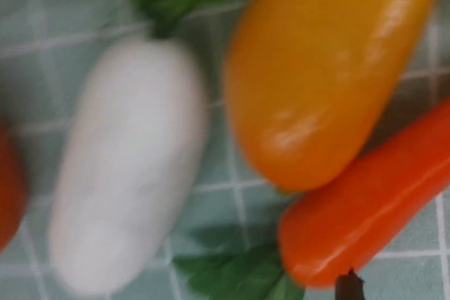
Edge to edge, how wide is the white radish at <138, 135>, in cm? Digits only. 5.9
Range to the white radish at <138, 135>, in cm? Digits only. 20.1
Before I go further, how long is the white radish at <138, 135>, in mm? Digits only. 128
